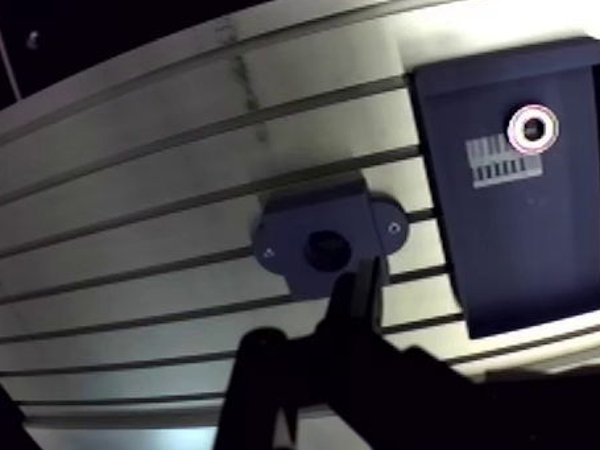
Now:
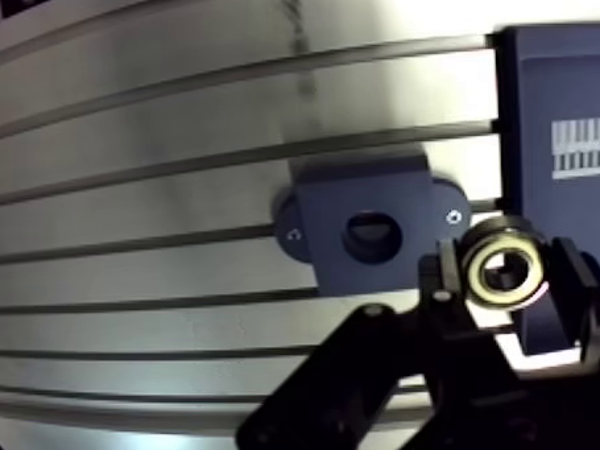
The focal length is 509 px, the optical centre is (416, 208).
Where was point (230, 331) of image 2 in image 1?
[231, 335]
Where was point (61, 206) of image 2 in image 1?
[83, 245]
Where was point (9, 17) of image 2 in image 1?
[25, 98]
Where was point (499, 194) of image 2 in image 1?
[430, 205]
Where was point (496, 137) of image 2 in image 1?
[421, 159]
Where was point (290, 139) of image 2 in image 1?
[255, 178]
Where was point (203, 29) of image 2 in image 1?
[176, 98]
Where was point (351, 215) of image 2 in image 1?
[308, 234]
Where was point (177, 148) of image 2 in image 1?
[170, 192]
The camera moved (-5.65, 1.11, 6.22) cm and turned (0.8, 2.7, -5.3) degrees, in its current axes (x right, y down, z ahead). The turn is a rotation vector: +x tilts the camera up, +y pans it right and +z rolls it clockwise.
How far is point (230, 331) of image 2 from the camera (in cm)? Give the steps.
Same point in image 1: (231, 335)
Lens distortion: too large to triangulate
Estimated depth ≈ 34.2 cm
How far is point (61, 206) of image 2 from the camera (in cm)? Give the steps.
Same point in image 1: (83, 245)
Lens distortion: too large to triangulate
Estimated depth ≈ 29.1 cm
